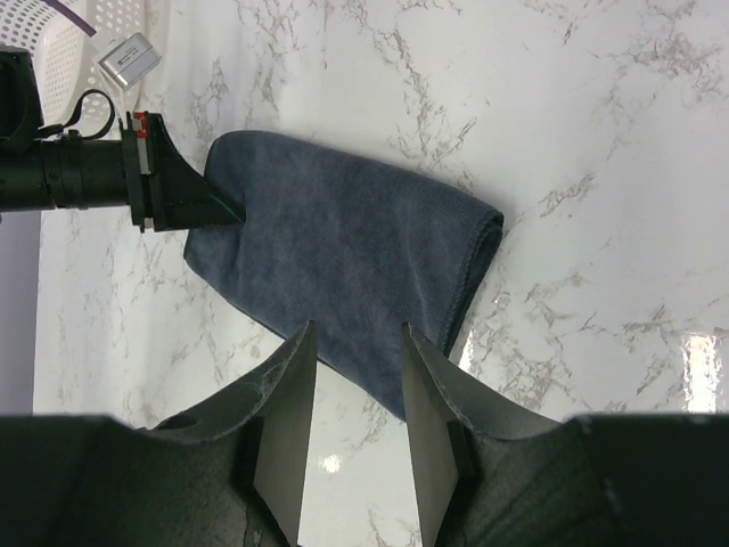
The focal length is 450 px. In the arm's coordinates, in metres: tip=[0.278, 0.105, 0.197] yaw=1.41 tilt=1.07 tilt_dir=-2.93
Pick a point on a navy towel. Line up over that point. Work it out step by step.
Navy towel: pixel (353, 244)
Where the gripper would land: (510, 323)
Error right in the picture ≈ -0.117 m
Error up in the picture ≈ 0.062 m
Picture right, in the arm's axes = (cos(yaw), sin(yaw)) = (cos(1.41), sin(1.41)) = (0.160, 0.987)
Picture up, in the arm's axes = (-sin(yaw), cos(yaw)) = (-0.987, 0.160)
Move = error right · picture right + error up · picture up = -0.117 · (0.160, 0.987) + 0.062 · (-0.987, 0.160) = (-0.080, -0.106) m
Goal = tip + move = (0.278, 0.105) + (-0.080, -0.106) = (0.198, -0.001) m
Distance to move = √((-0.080)² + (-0.106)²) = 0.133 m
Lined up before moving (within 0.02 m)? 0.133 ≥ 0.02, so no
